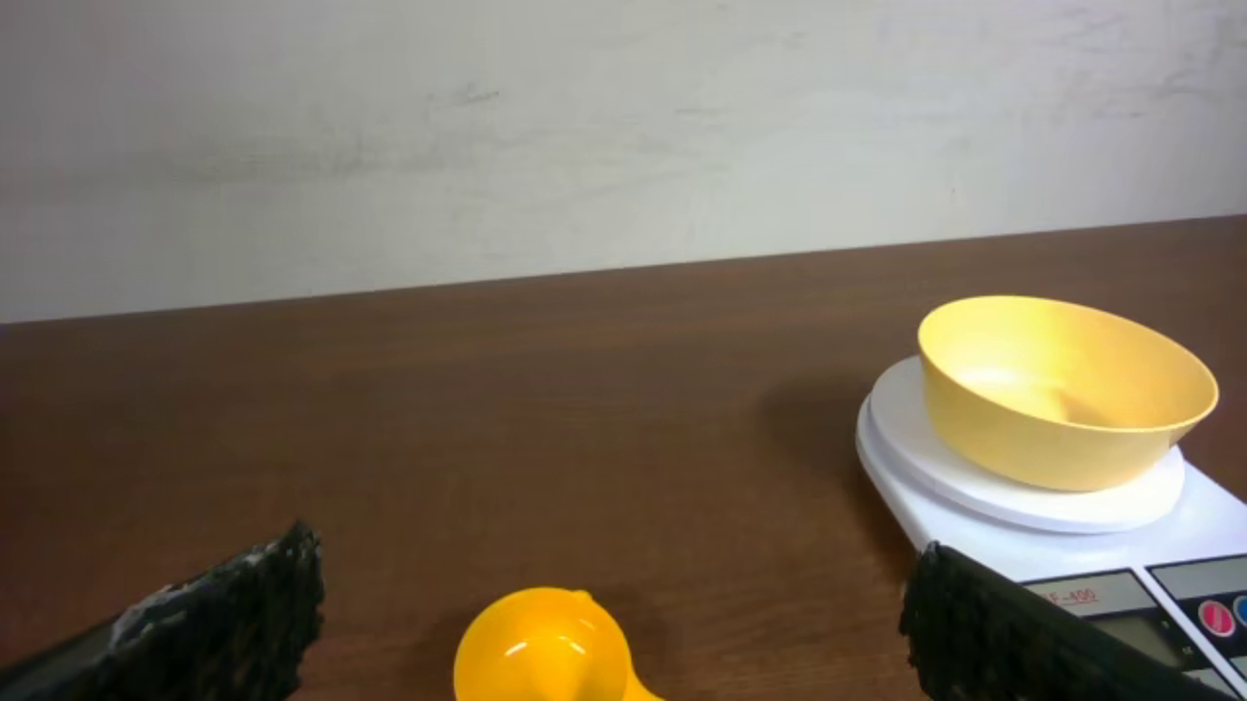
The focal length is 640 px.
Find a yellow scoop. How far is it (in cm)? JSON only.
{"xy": [542, 645], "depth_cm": 25.1}
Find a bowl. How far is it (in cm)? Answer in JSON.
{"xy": [1066, 396], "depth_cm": 33.7}
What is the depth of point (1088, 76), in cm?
57.9
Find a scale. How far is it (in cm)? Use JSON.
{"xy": [1127, 552], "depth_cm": 27.1}
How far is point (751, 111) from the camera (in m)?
0.565
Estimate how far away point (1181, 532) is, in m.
0.278
